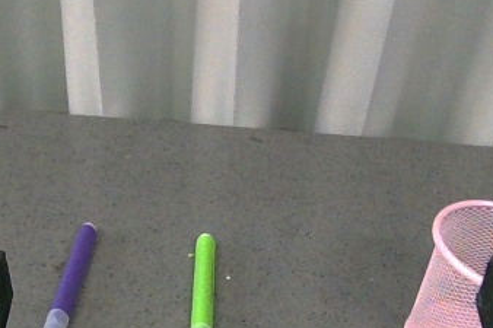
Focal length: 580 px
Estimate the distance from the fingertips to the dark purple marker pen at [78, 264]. around 0.370 metres
